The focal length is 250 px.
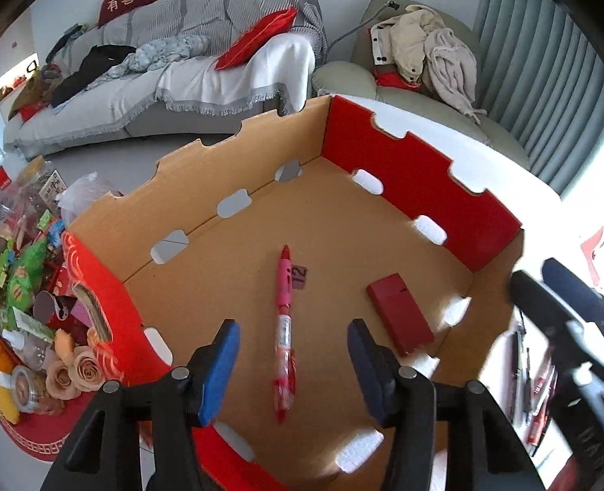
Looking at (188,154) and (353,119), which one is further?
(353,119)

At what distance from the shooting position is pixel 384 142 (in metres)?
0.233

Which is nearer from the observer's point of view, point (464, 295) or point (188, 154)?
point (188, 154)

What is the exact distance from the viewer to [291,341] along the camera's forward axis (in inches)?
6.82

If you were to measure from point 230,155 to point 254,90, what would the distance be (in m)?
0.771

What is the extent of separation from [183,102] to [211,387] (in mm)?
1115

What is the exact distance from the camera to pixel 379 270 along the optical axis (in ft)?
0.716

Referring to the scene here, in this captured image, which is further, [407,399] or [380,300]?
[380,300]

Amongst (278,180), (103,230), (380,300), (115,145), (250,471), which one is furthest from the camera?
(115,145)

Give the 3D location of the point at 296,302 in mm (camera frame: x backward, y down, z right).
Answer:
(-192, 45, -4)

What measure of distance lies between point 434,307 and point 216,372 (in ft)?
0.658

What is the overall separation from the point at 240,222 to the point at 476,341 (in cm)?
22.5

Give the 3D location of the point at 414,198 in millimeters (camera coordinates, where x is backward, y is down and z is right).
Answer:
(-244, -52, 121)

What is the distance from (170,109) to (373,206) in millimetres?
1043

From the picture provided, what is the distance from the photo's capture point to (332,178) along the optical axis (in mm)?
282

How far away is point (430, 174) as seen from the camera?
0.212 m

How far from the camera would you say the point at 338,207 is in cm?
25.6

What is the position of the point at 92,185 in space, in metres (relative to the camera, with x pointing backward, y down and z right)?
(-0.329, -0.121, -0.388)

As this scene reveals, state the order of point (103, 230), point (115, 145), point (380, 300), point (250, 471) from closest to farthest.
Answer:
1. point (250, 471)
2. point (103, 230)
3. point (380, 300)
4. point (115, 145)

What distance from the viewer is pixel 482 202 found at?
0.183 m

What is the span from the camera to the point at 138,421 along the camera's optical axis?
0.054m

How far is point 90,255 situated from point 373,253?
24.2 centimetres

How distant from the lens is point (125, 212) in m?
0.149
